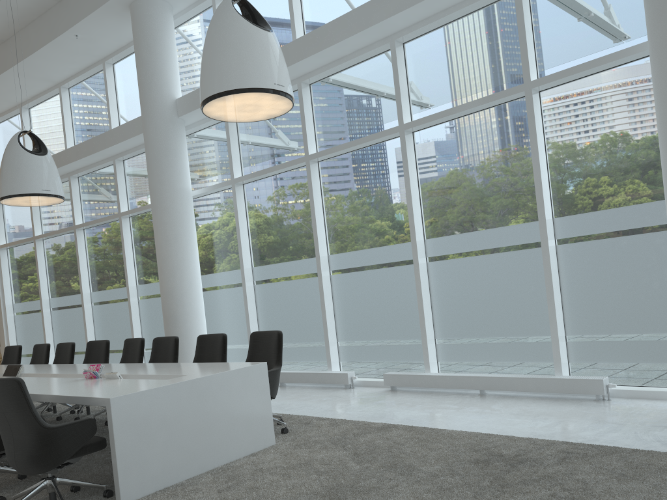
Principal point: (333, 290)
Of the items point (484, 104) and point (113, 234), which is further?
point (113, 234)

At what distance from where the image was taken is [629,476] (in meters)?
3.45

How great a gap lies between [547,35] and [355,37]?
2219mm

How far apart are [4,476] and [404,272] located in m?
4.75

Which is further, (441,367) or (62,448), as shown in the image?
(441,367)

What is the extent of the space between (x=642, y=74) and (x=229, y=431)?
4.87m

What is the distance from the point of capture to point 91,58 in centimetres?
1091

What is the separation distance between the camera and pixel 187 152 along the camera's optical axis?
933cm

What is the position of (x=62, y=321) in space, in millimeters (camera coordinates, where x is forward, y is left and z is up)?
(12648, 5926, -685)

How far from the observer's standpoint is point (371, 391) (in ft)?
23.6

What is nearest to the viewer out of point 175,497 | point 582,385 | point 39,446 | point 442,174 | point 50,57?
point 39,446

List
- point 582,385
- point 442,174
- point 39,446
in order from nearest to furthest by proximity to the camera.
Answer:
1. point 39,446
2. point 582,385
3. point 442,174

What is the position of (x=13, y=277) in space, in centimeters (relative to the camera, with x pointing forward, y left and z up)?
(1368, 758, 29)

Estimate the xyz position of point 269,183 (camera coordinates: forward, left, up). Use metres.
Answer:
(8.75, 0.97, 1.61)

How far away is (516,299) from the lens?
6298 mm

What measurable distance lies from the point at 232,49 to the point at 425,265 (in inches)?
132

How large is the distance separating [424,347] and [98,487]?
13.3 ft

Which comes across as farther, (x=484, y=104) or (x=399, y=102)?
(x=399, y=102)

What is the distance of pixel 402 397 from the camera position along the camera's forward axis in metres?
6.61

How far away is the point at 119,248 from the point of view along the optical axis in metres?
11.3

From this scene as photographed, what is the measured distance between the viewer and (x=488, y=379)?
618 cm

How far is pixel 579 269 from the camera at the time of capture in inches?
229

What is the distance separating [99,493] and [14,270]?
1124 cm
